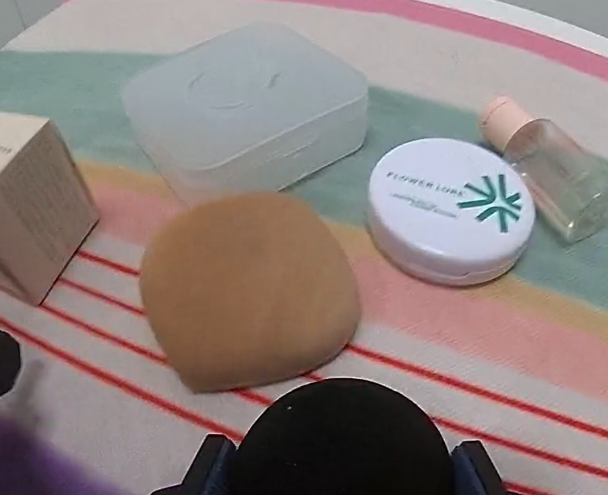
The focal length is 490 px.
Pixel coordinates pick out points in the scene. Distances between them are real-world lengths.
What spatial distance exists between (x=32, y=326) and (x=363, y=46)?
0.204 metres

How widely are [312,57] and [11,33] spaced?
1.264m

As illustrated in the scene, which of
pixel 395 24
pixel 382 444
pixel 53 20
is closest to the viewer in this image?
pixel 382 444

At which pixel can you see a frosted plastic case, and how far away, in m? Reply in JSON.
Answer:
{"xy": [245, 106], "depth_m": 0.171}

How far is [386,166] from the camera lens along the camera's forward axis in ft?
0.529

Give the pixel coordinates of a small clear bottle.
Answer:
[553,174]

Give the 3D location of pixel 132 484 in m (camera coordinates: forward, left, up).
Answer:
(0.116, 0.049, -0.063)

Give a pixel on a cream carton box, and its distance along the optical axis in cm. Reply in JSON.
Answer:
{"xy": [1, 201], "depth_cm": 12.8}

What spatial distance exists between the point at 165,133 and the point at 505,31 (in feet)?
0.698

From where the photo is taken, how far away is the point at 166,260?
146mm

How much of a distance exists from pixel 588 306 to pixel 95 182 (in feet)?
0.633

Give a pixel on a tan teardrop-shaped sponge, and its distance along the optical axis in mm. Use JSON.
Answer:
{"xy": [249, 288], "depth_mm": 138}

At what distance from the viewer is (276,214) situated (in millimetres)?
155

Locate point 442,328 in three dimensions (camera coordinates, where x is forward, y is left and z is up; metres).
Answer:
(0.140, -0.041, -0.024)

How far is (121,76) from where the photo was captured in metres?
0.240

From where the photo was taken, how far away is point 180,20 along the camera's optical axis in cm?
27.7

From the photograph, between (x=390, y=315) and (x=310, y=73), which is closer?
(x=390, y=315)

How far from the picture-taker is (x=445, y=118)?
0.201 m

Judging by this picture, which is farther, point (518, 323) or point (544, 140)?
point (544, 140)

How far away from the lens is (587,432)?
11.6 centimetres

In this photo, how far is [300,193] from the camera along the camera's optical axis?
177 millimetres

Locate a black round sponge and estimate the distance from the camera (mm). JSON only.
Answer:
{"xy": [343, 481], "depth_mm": 103}

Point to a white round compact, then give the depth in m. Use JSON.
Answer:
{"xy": [450, 209], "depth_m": 0.149}
